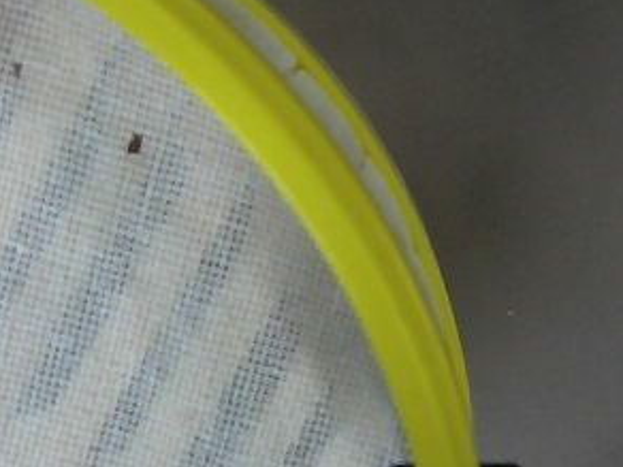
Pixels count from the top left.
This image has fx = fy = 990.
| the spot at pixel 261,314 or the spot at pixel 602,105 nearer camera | the spot at pixel 261,314 |
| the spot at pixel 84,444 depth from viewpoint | 168 mm |
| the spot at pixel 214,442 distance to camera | 165 mm |
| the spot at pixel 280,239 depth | 154 mm |
